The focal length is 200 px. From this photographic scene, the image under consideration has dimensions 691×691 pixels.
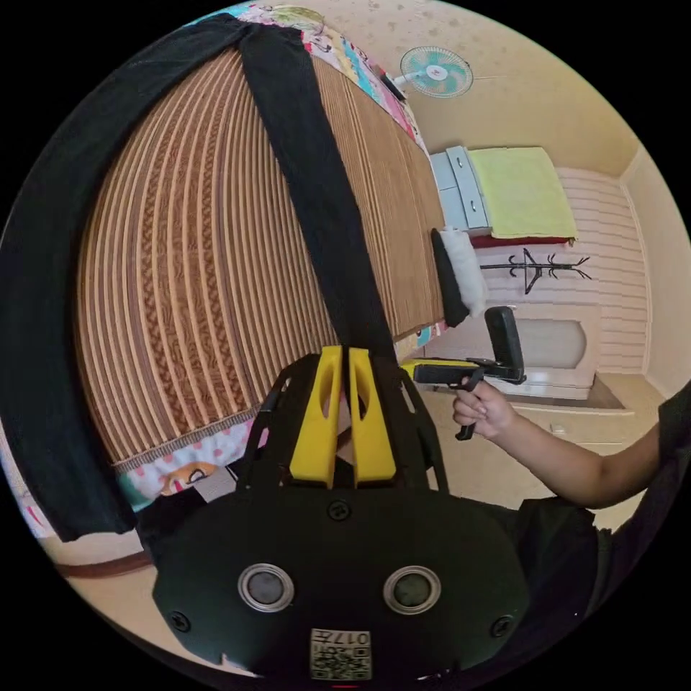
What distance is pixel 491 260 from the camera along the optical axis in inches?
57.78

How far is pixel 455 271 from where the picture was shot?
1.791ft

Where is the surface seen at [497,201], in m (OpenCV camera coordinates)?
(1.199, -1.222, 1.109)

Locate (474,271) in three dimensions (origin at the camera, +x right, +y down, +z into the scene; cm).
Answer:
(38.9, -25.0, 53.4)

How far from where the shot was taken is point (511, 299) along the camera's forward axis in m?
1.479

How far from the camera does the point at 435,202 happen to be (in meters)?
0.600

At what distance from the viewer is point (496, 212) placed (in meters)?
1.148

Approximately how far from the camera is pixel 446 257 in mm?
543

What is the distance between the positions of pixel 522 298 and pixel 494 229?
67.2 cm

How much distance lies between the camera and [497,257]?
55.89 inches

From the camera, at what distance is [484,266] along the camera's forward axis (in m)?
1.516

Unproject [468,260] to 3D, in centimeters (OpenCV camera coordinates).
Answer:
(36.4, -27.8, 52.3)

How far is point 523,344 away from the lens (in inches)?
59.16
